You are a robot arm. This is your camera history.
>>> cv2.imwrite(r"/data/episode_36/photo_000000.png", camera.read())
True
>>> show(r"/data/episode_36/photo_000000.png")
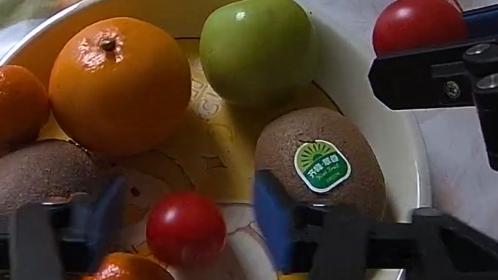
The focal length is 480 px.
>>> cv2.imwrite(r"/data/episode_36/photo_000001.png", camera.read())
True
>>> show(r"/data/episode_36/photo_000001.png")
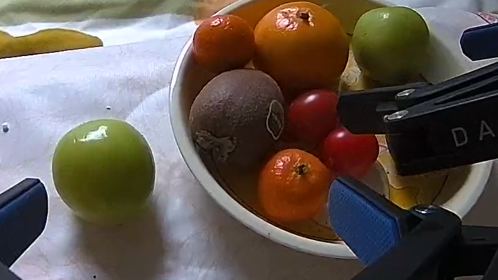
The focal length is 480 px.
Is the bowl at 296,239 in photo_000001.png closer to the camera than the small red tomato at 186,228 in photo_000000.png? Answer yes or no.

No

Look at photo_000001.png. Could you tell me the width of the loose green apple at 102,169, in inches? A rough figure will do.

2

